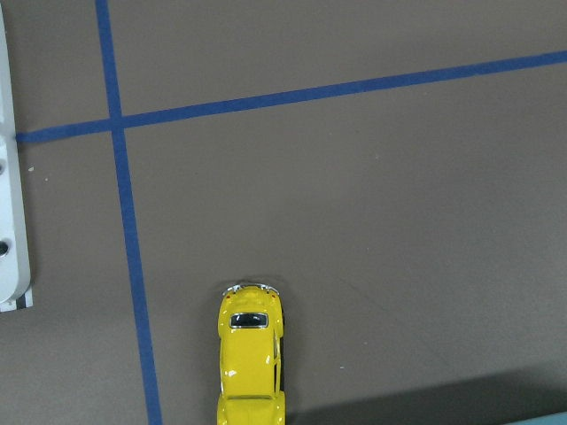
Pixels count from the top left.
How far is point column 449, row 196 located from point column 333, row 196? Measure in cm.
9.2
depth from camera for point column 333, row 196
Measure in cm.
32.5
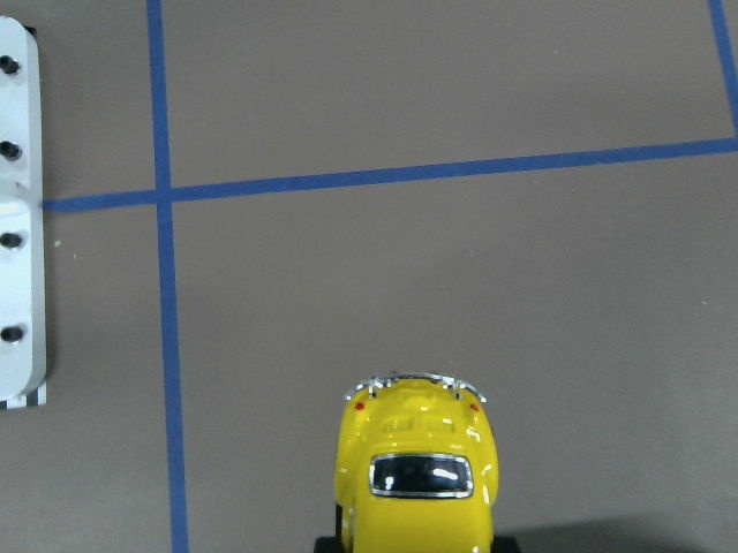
How far is point column 548, row 361 located from point column 290, row 123? Measure in cm.
23.6
depth from camera for point column 435, row 241
Measure in cm.
35.9
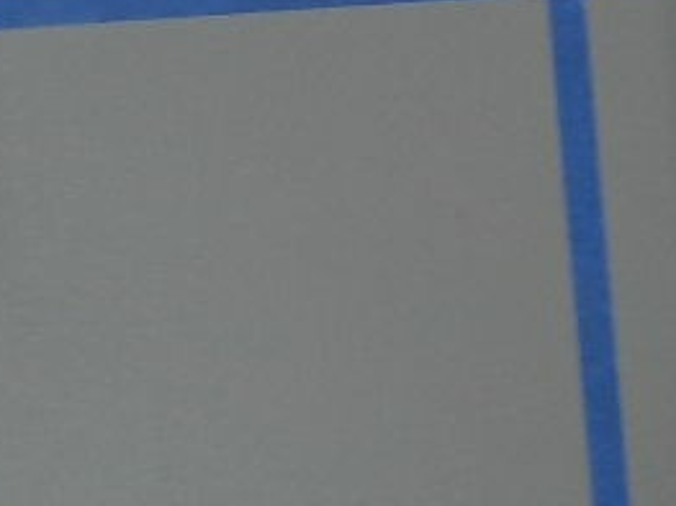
How far is point column 124, row 168 located from point column 50, row 83? Measure in cm.
2.9
depth from camera for point column 50, row 83
Measure in cm.
31.8
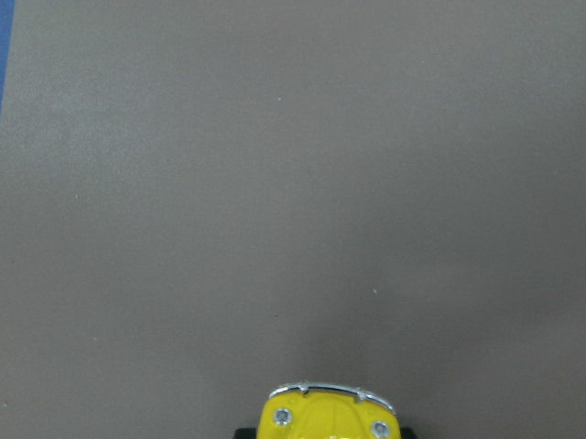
How far is point column 85, row 278 located from point column 472, row 28? Measure in cm.
22.1
depth from camera for point column 472, row 28
Measure in cm.
20.9
